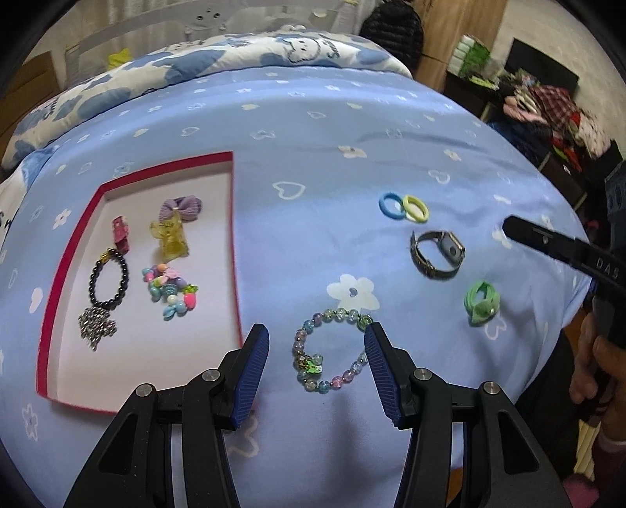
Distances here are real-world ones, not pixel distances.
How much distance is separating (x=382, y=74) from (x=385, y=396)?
1265mm

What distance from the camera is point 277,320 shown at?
177mm

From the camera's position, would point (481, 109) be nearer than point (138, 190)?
No

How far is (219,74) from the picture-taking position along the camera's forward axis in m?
0.602

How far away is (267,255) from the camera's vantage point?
21.2 cm

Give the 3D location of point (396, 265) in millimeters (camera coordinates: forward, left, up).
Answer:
(220, -76, 2)

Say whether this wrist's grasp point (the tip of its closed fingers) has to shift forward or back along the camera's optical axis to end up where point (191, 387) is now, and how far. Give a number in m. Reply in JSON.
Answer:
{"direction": "back", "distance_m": 0.064}

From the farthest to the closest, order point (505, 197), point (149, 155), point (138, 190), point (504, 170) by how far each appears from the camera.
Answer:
point (504, 170)
point (505, 197)
point (149, 155)
point (138, 190)

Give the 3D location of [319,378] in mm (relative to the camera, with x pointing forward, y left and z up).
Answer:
(155, -2, -77)

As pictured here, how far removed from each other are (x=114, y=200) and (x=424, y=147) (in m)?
0.542

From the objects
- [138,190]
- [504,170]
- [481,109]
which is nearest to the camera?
[138,190]

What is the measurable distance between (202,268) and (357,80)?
85.9 cm

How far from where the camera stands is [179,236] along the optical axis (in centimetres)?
19.4

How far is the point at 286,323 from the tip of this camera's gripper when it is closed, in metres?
0.052

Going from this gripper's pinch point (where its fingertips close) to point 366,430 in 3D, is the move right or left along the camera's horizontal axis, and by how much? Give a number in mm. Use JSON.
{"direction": "right", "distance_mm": 34}

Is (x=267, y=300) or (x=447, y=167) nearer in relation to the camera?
(x=267, y=300)

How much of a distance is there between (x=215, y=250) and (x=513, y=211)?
1.527 feet

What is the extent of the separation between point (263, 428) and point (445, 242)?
24.7 centimetres

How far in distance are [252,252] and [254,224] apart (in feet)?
0.121

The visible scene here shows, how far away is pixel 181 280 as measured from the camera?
0.584ft

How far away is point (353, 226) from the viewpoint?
0.805ft

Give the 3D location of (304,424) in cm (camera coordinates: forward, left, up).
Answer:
(13.4, 0.8, -10.3)

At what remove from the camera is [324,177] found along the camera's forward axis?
291 mm

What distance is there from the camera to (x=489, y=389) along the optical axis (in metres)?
0.061

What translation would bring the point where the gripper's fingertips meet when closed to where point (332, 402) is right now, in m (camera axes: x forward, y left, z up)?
(0.015, -0.011, -0.057)

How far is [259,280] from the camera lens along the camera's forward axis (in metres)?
0.196

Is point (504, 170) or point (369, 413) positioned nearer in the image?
point (369, 413)
